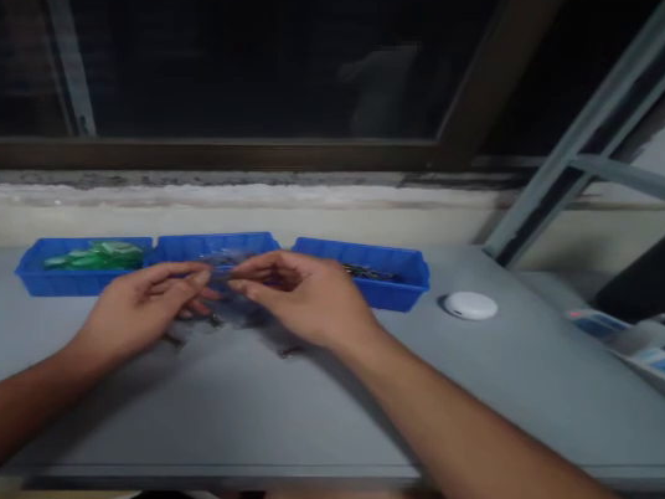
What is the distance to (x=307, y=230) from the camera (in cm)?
62.0

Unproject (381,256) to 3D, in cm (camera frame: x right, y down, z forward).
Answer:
(5.6, 1.3, 52.9)

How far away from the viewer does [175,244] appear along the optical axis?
0.475 m

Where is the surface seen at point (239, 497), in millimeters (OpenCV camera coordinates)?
(-95, 375, 395)

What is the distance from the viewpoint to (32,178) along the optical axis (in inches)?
18.45

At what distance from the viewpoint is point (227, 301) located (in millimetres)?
428

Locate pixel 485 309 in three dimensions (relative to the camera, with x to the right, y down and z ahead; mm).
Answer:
(157, 90, 490)

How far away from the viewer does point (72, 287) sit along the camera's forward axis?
0.375m

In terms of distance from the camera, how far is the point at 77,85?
0.466 meters

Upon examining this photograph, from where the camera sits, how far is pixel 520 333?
481 mm

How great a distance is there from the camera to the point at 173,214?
1.790ft

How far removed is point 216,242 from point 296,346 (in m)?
0.213

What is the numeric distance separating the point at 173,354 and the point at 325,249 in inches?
10.31

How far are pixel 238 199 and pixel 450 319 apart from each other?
335 mm

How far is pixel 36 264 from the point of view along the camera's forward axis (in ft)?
1.223
